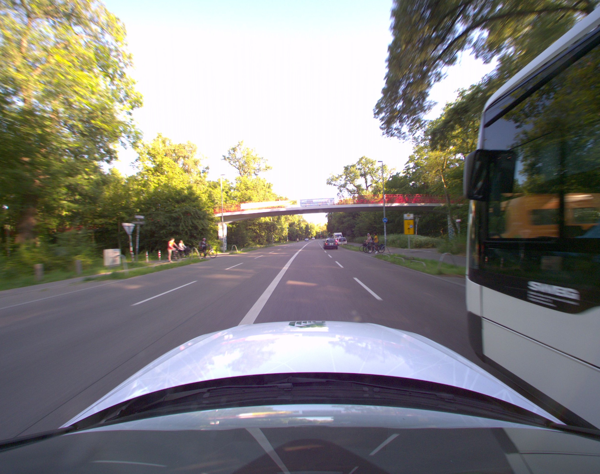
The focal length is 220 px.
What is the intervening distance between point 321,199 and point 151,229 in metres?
20.6

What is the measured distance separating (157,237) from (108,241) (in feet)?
27.5

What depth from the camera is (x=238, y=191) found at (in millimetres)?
42834

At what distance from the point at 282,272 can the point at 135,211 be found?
70.7 feet

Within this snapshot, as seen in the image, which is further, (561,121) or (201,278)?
(201,278)

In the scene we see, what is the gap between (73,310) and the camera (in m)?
5.06

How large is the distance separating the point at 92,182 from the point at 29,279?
11.9 metres

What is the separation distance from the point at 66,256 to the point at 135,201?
587 inches

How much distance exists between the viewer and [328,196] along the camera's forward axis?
1254 inches

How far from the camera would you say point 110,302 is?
18.7 feet

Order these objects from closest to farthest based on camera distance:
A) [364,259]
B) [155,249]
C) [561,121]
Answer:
[561,121] < [364,259] < [155,249]

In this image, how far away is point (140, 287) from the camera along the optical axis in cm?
741

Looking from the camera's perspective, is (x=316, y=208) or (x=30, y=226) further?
(x=316, y=208)

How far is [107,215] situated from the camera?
22.8 metres

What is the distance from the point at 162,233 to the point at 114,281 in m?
17.0

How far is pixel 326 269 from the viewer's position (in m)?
10.6

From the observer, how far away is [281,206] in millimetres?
31802

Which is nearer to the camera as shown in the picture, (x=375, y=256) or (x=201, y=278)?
(x=201, y=278)

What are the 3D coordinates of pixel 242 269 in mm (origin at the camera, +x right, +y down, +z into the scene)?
(-3081, 1665, 11148)

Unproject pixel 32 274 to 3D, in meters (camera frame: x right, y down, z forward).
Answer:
(-14.00, 1.98, 11.55)

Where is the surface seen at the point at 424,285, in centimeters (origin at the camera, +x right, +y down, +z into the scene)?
(377, 153, 705)

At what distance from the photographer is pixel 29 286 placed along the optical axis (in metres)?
9.00

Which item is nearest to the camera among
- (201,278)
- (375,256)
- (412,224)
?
(201,278)
